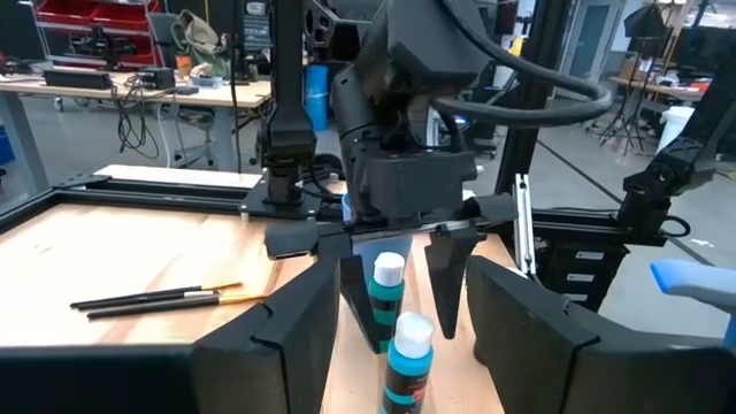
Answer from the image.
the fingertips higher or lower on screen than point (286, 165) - Lower.
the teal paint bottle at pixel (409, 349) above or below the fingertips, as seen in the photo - Below.
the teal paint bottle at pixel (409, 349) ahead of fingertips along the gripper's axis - 12 centimetres.
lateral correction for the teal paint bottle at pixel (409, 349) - Right.
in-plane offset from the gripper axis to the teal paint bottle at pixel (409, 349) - 2 centimetres right, 13 centimetres down.
